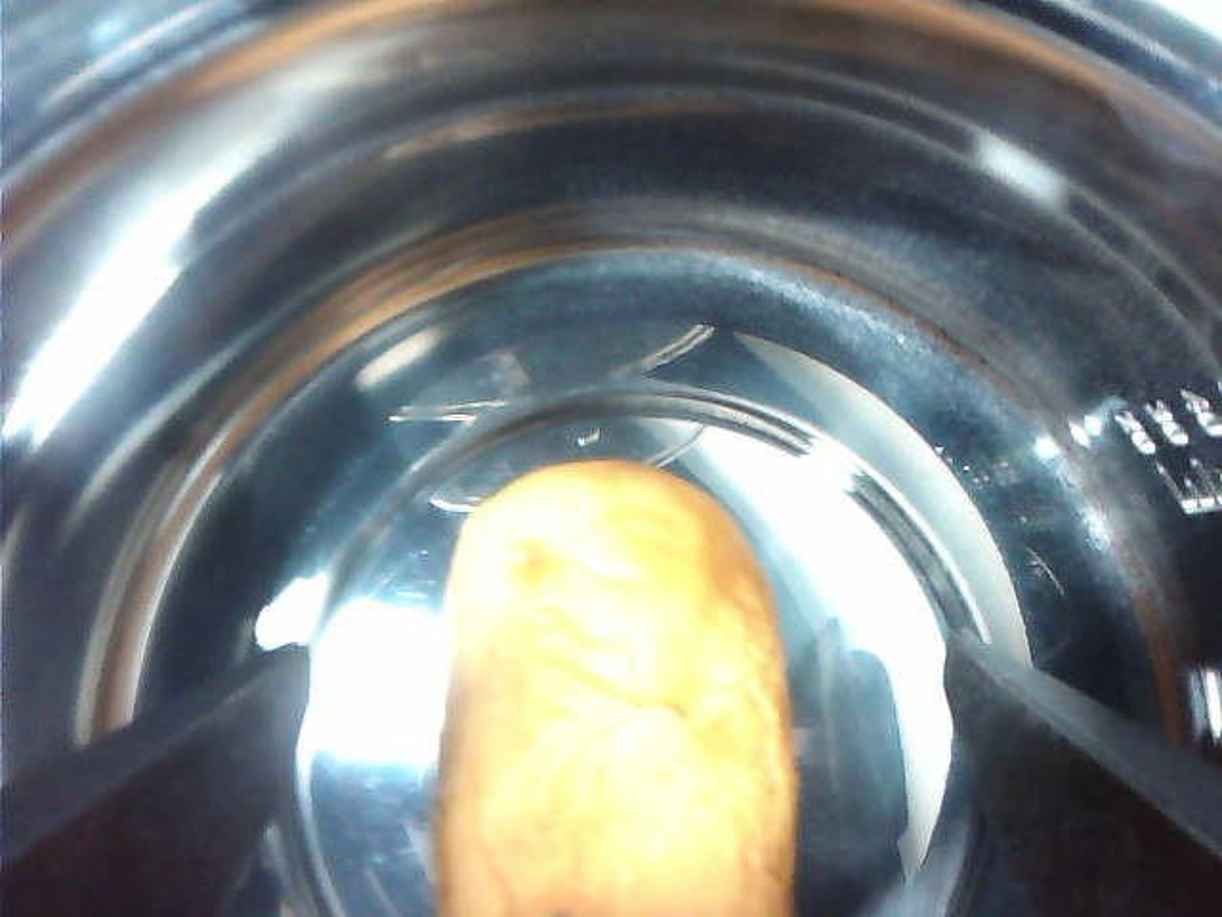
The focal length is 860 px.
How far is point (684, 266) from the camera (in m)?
0.148
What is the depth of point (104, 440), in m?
0.124
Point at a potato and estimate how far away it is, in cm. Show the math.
Position in the image: (621, 778)
Endpoints: (451, 688), (785, 688)
Apparent size = 785 − 451 = 334 px
Physical size ≈ 4.3 cm
Depth = focal length × physical size ÷ apparent size = 860 × 4.3 ÷ 334 = 11.1 cm
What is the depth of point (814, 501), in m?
0.170
